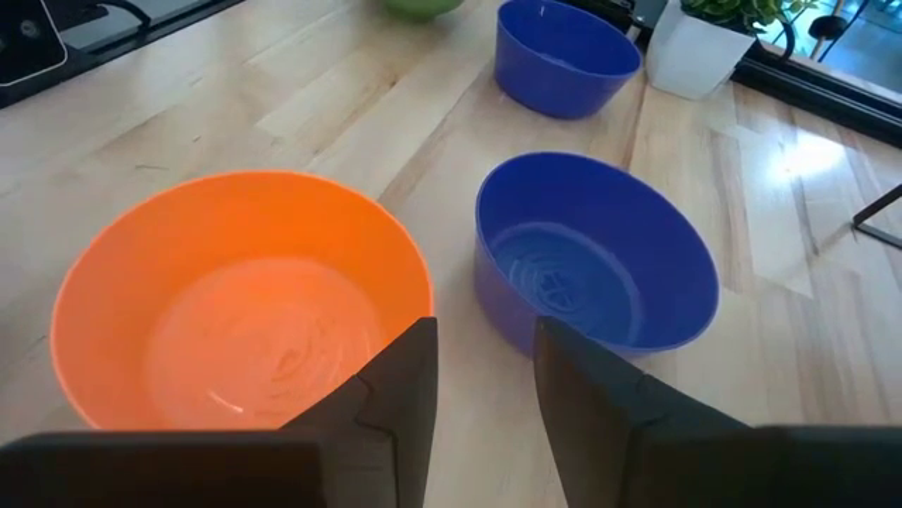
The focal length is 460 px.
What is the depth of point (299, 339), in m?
0.191
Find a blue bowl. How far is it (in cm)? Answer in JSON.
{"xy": [594, 258], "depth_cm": 26.3}
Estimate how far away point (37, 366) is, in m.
0.166
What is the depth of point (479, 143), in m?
0.315
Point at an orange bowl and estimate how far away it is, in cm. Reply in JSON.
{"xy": [245, 288], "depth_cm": 19.9}
